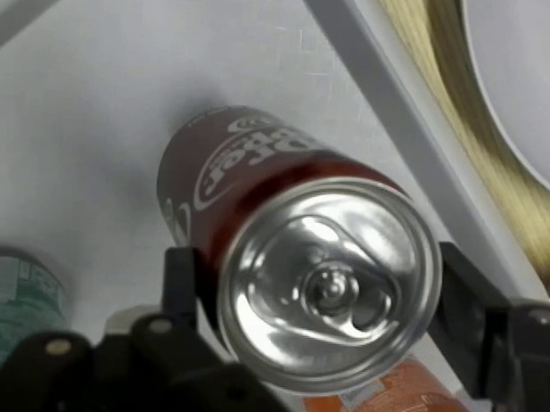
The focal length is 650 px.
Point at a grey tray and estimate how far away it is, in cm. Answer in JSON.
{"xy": [179, 6], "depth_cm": 25.2}
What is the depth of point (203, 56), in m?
0.259
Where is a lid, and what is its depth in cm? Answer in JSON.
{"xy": [330, 274], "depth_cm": 14.9}
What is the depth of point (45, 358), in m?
0.112
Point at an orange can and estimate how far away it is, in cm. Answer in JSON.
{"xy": [405, 399], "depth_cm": 25.4}
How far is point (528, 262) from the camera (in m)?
0.299
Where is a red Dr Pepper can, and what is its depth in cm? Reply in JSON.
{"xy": [306, 229], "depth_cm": 14.9}
